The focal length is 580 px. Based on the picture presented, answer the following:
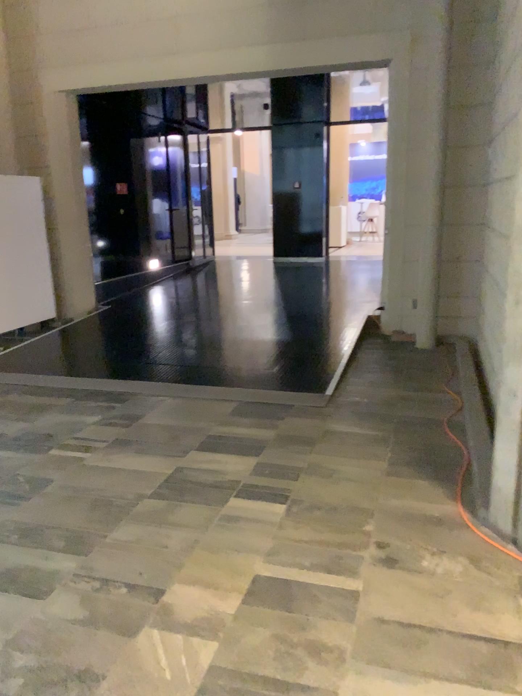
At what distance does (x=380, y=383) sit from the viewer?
192 inches

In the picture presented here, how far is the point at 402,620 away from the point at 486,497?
0.91 meters

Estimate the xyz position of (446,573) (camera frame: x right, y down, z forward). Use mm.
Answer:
(777, 975, 2408)

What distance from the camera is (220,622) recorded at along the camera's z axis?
2.15 m

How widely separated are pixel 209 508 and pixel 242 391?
6.14ft

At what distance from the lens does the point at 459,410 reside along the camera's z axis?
163 inches

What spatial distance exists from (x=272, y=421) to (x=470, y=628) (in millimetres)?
2198

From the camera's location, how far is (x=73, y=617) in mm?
2193

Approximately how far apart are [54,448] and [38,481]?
0.46 metres

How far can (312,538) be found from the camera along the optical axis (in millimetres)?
2684

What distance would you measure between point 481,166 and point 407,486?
2.89 metres

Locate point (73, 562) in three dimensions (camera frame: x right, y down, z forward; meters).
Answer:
(-0.82, 0.98, 2.53)

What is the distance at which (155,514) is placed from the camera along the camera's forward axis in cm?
291

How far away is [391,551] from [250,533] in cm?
65

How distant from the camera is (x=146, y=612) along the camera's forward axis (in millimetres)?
2213

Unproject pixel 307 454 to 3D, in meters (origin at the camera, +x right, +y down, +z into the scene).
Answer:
(0.29, 0.71, 3.59)

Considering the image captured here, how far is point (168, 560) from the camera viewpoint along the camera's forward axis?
2.53 m

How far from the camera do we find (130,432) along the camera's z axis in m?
3.99
